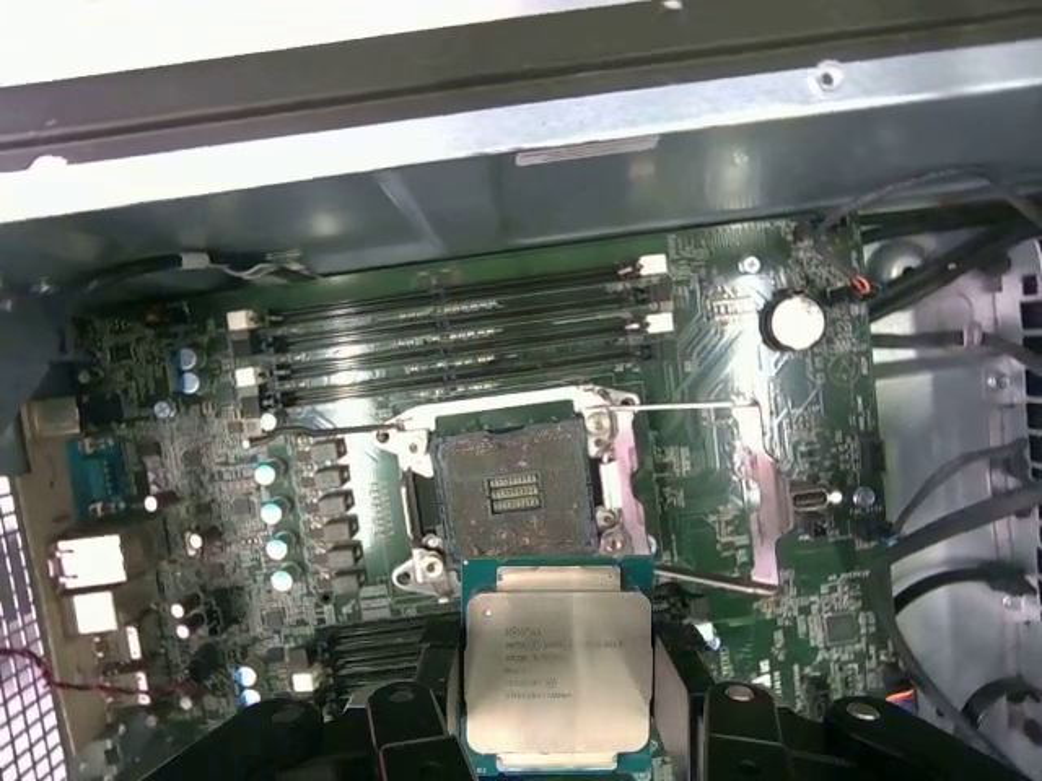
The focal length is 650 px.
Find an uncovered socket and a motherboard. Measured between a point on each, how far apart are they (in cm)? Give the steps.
Uncovered socket: pixel (513, 490), depth ≈ 24.8 cm
Motherboard: pixel (733, 539), depth ≈ 25.3 cm
Gap across the image ≈ 8.9 cm
Depth gap = 25.3 − 24.8 = 0.5 cm
Straight-line distance = √(gap across the image² + depth gap²) = √(8.9² + 0.5²) = 8.9 cm
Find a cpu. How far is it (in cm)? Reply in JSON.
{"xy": [557, 674], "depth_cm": 14.3}
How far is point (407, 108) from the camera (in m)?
0.095
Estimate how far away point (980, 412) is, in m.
0.263
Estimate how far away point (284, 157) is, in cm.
9.5
